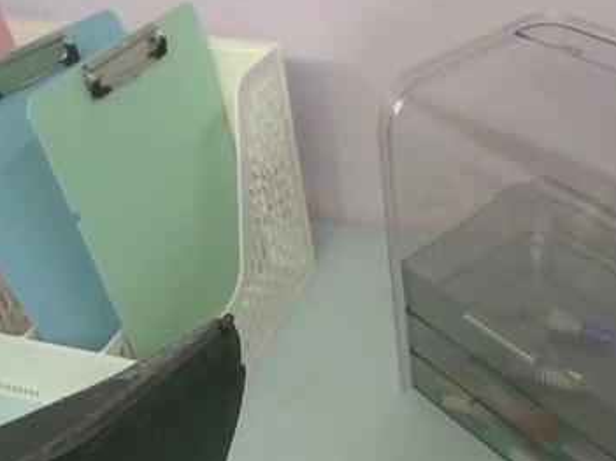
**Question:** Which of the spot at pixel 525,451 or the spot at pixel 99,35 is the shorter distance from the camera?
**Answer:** The spot at pixel 525,451 is closest.

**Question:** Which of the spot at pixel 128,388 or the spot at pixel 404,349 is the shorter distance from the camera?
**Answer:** The spot at pixel 128,388 is closest.

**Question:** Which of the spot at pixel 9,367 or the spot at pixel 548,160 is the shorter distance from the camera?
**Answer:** The spot at pixel 548,160 is closest.

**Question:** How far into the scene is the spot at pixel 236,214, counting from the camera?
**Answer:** Approximately 843 millimetres.

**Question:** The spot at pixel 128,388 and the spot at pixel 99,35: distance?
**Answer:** 692 millimetres

